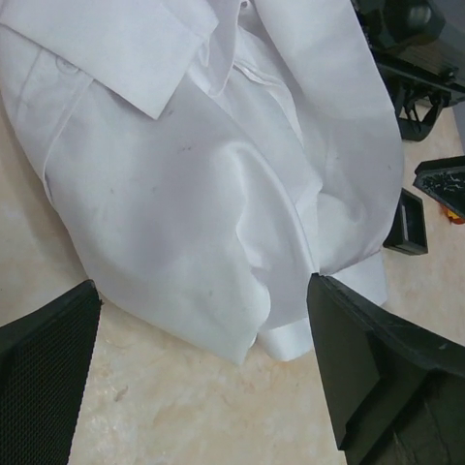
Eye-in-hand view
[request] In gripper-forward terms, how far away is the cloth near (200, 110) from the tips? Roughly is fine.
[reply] 13 cm
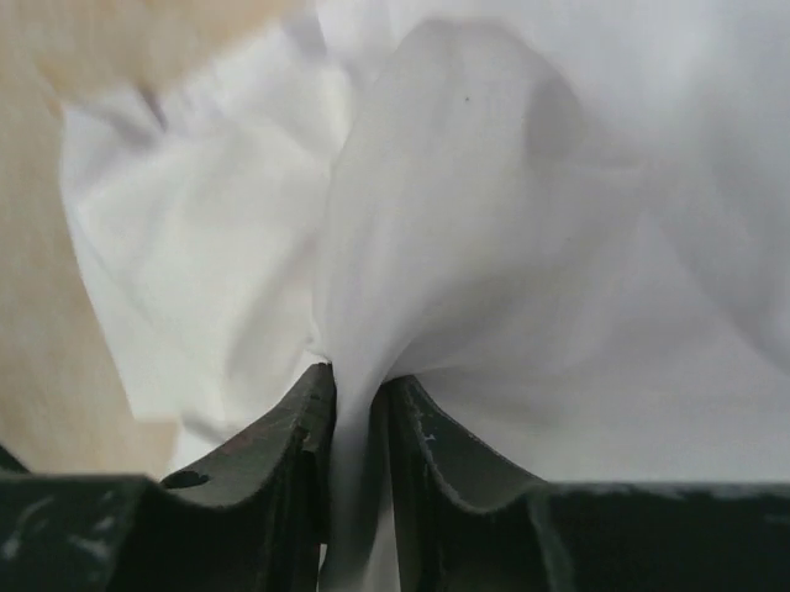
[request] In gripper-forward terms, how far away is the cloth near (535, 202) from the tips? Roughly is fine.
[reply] 9 cm
